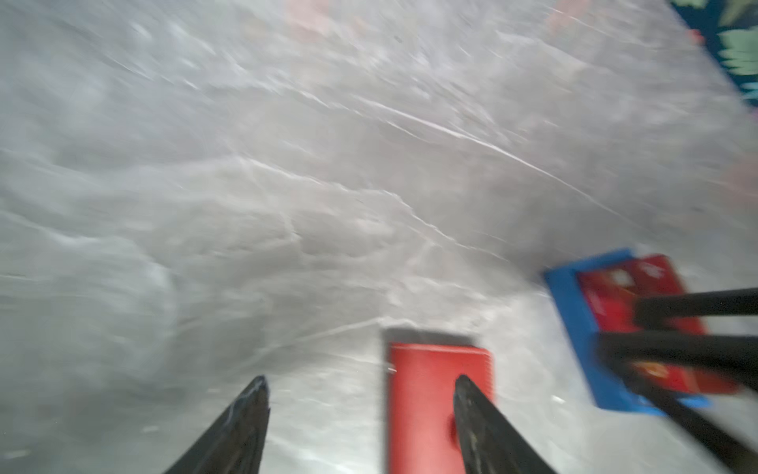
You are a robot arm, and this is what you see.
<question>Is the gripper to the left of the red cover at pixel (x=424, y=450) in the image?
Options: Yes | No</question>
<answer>Yes</answer>
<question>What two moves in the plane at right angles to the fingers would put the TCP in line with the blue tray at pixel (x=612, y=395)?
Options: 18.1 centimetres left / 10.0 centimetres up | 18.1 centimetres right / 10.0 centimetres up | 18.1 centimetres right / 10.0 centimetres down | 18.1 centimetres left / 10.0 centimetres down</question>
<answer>18.1 centimetres right / 10.0 centimetres down</answer>
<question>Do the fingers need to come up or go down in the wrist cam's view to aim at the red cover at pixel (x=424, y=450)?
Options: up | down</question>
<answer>down</answer>
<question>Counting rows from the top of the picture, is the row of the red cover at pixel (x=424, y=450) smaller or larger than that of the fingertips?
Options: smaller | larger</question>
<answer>larger</answer>
